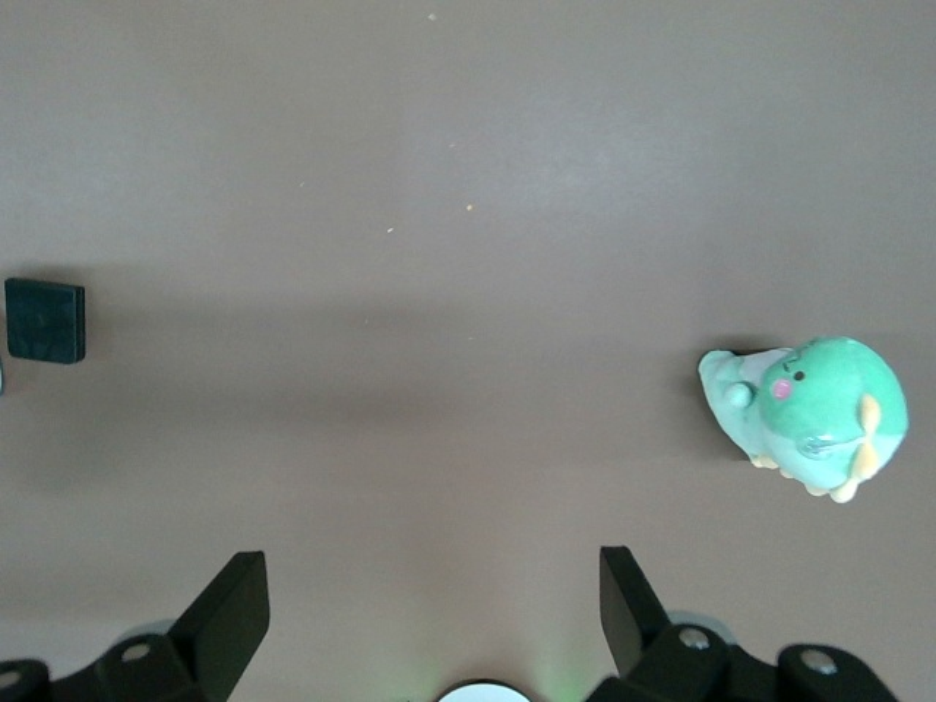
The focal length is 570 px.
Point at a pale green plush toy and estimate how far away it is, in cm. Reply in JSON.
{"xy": [813, 410], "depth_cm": 43.6}
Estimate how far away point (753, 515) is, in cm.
63.2
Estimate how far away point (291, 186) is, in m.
0.56
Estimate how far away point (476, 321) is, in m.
0.59
